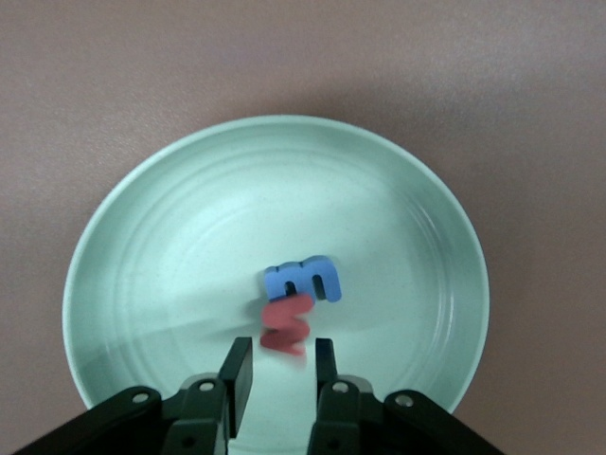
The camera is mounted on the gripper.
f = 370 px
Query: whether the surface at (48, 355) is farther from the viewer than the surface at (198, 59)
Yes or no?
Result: Yes
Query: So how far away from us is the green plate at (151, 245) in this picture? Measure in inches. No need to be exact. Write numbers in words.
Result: Seven inches
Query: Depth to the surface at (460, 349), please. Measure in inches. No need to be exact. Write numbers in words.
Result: Eight inches
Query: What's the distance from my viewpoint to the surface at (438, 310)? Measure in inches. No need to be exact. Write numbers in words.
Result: Eight inches
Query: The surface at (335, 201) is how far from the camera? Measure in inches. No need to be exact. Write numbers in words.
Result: Seven inches
